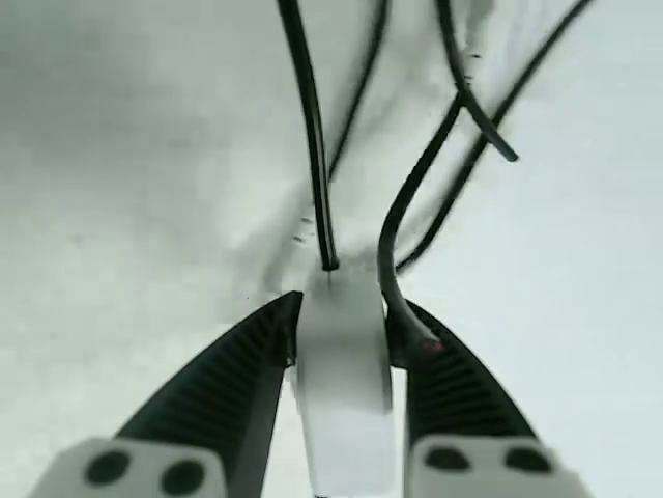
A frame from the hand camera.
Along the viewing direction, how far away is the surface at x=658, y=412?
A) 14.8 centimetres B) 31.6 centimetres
B
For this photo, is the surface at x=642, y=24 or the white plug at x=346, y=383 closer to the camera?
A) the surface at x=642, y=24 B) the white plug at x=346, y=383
B
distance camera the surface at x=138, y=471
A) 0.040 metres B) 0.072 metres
B
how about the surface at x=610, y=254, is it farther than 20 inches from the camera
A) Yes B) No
B
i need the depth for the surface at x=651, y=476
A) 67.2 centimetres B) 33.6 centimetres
B
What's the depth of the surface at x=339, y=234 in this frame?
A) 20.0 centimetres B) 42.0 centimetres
A
